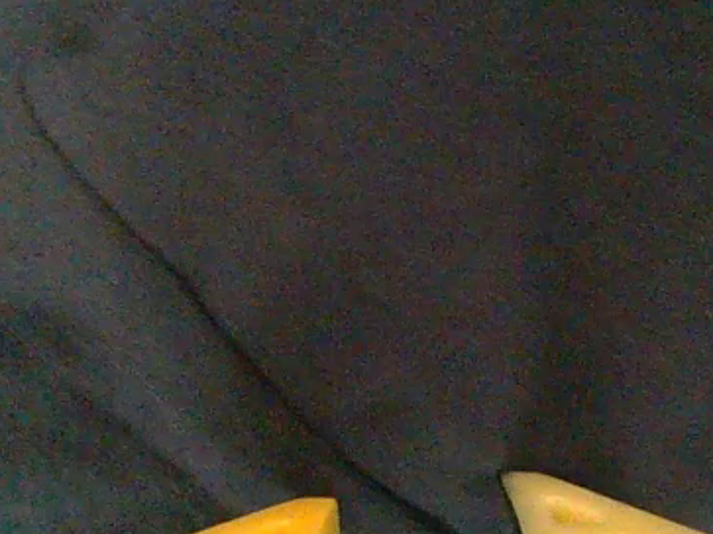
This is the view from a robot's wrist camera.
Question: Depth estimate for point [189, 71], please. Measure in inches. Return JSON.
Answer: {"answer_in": 3.5}

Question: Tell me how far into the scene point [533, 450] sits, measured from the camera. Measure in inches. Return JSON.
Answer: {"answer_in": 3.9}

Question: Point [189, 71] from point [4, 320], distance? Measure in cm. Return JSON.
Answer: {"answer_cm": 4.4}

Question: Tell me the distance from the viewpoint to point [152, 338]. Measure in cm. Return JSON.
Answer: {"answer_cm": 10.4}

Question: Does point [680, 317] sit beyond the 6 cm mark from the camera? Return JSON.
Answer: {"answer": true}

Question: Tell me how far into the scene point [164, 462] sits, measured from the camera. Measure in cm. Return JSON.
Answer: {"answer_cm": 11.3}

